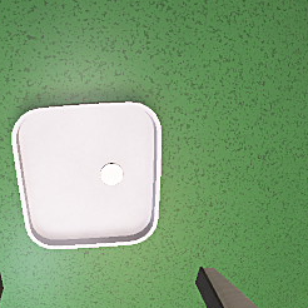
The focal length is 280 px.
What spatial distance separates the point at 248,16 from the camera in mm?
232

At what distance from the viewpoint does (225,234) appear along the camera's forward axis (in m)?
0.291

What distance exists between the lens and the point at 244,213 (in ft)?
0.949

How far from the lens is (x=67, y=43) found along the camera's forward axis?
0.661 ft

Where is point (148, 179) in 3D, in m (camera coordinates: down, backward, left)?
(0.022, -0.247, 0.005)

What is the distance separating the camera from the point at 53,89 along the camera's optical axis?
0.208 metres

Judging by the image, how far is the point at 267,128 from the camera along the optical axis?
0.875ft

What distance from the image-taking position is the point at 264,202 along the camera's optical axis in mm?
292

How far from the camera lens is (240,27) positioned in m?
0.233

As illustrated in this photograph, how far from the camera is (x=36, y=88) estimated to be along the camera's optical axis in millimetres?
205
